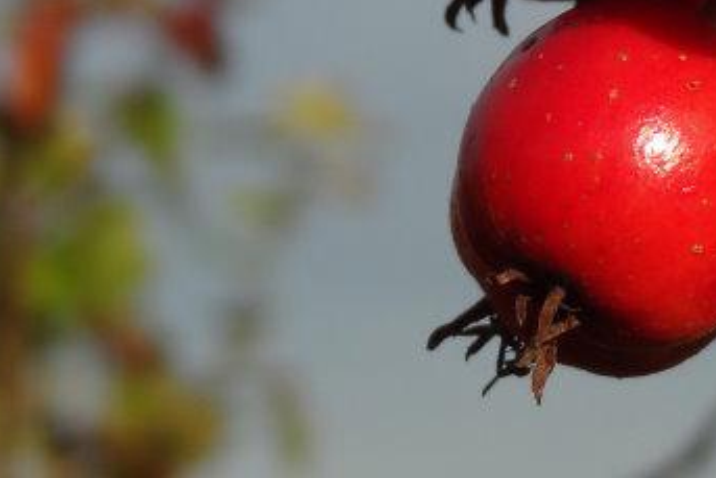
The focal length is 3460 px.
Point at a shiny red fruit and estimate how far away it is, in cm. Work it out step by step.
Position in the image: (627, 182)
Opposite edges: (560, 362), (689, 15)
Size in the image = sqrt((689 - 560)^2 + (362 - 15)^2) = 370 px
True size ≈ 1.6 cm
Distance = focal length * true size / size in the image = 3460 * 1.6 / 370 = 15.0 cm
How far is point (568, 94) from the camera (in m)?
0.149
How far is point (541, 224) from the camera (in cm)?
14.8
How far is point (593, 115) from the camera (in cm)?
14.9
